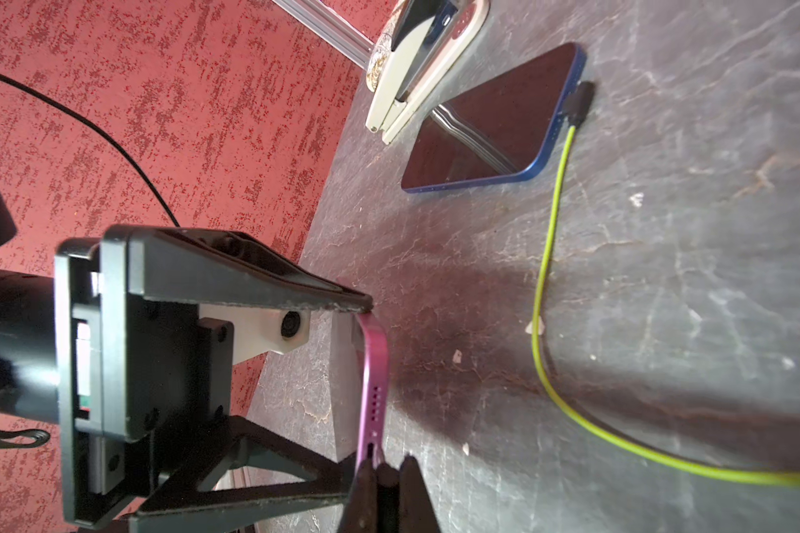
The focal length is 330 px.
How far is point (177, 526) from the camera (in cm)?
12.4
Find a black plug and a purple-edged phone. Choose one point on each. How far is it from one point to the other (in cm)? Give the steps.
Black plug: at (577, 102), depth ≈ 16.1 cm
Purple-edged phone: at (369, 350), depth ≈ 10.3 cm
Gap across the image ≈ 14.2 cm
Depth gap = 16.1 - 10.3 = 5.8 cm
Total distance = √(gap across the image² + depth gap²) = √(14.2² + 5.8²) = 15.3 cm
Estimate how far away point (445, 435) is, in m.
0.17
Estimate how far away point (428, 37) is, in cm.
30.2
